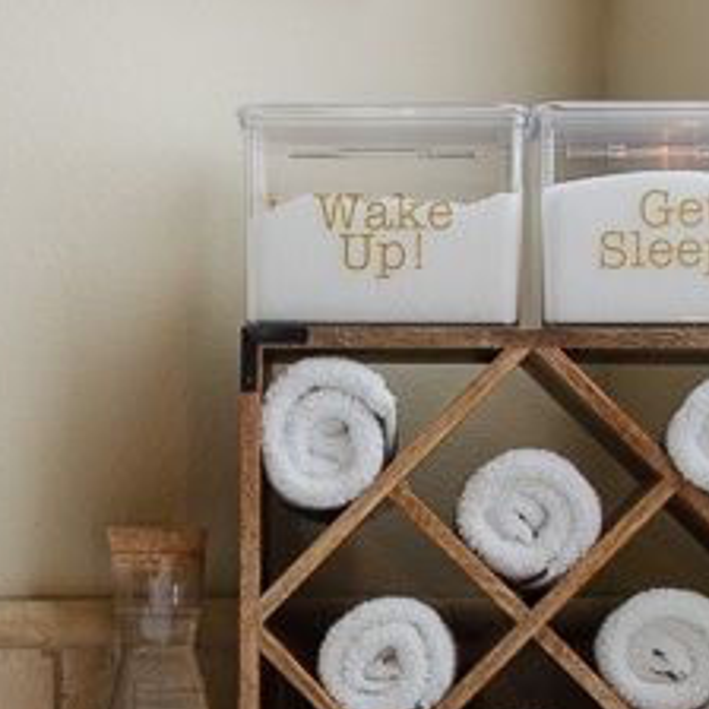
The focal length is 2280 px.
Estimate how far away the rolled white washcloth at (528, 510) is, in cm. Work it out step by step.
Edge pixels: (482, 465), (576, 564)
Physical span: about 9.7 cm
Span in the image = sqrt((576 - 482)^2 + (564 - 465)^2) = 137 px
Depth = focal length * physical span / span in the image = 2280 * 9.7 / 137 = 161.4 cm
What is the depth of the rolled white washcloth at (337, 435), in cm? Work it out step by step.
Edge pixels: (328, 357), (328, 513)
Physical span: about 11.1 cm
Span in the image = 513 - 357 = 156 px
Depth = focal length * physical span / span in the image = 2280 * 11.1 / 156 = 162.2 cm
